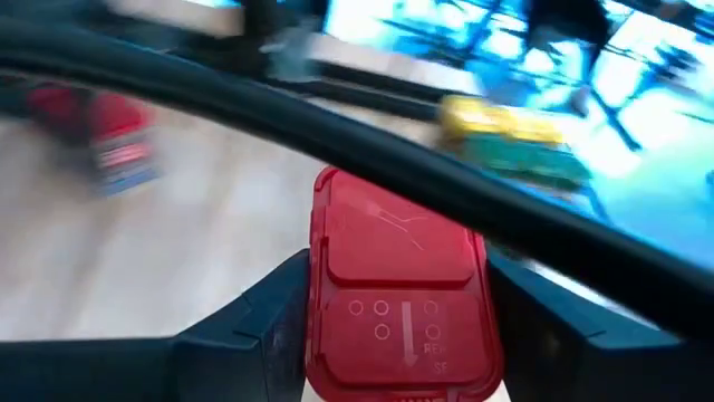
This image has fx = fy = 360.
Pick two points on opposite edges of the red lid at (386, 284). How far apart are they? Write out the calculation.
True size ≈ 4.3 cm
Endpoints: (311, 284), (486, 284)
Apparent size = 486 - 311 = 175 px
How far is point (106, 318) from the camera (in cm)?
28.3
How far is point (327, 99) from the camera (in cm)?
52.9
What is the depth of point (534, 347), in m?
0.071
